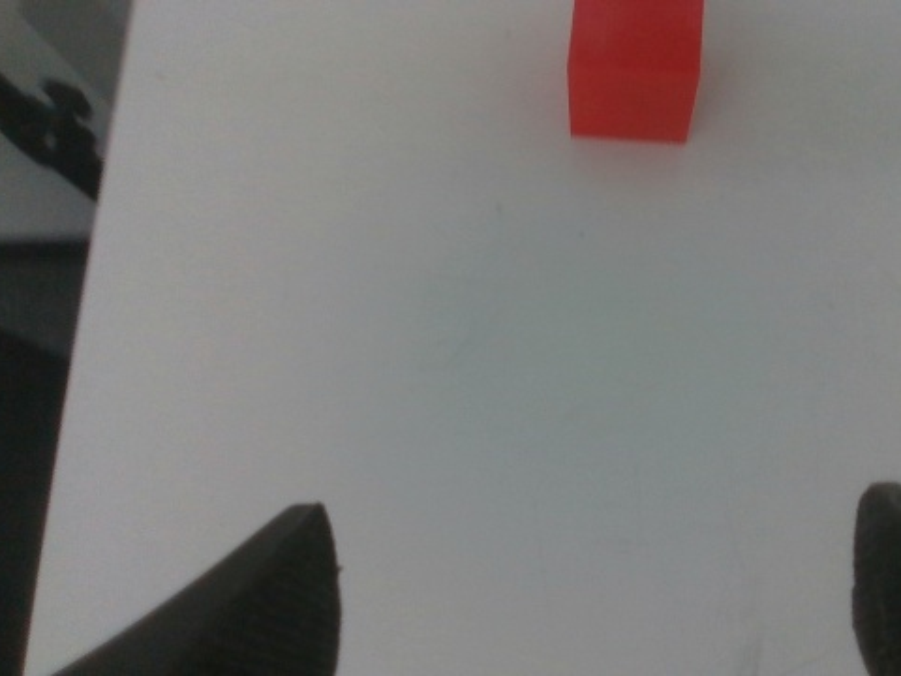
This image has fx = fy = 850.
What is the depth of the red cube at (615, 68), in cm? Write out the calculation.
True span ≈ 5.0 cm
Endpoints: (567, 66), (698, 73)
Span in pixels = √((698 - 567)² + (73 - 66)²) = 131 px
Depth = focal length × true span / span in pixels = 850 × 5.0 / 131 = 32.4 cm
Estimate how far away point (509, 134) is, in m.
0.373
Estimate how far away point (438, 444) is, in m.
0.330
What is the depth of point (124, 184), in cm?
36.9
